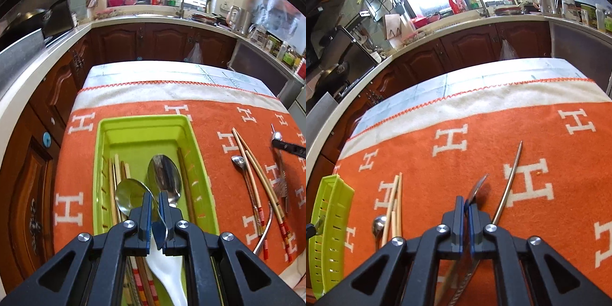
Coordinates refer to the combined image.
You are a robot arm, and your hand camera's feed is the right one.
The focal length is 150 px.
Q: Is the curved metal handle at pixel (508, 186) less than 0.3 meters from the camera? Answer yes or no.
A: Yes.
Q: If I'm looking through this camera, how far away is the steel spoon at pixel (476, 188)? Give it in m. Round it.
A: 0.12
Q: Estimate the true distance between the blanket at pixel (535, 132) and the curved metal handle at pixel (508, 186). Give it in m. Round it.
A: 0.08
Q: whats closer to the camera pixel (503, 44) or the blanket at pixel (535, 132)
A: blanket at pixel (535, 132)
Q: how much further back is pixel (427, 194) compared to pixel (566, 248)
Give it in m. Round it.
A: 0.08
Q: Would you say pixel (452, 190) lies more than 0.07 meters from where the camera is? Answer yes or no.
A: Yes.
